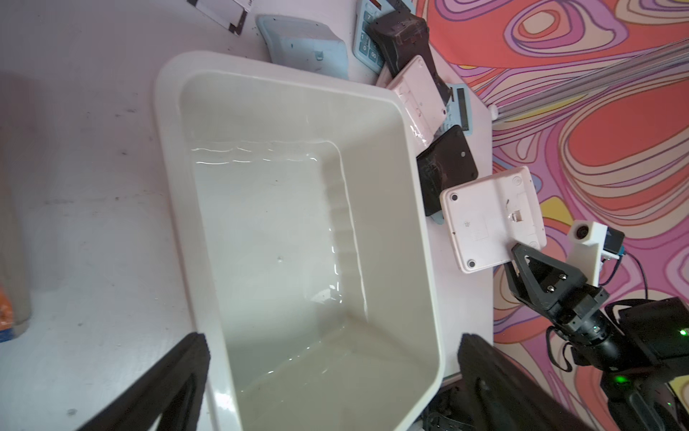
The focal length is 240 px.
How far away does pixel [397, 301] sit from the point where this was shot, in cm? About 28.6 cm.
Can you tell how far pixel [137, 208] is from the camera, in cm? About 22.0 cm.
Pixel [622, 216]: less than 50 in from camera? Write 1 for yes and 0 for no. 1
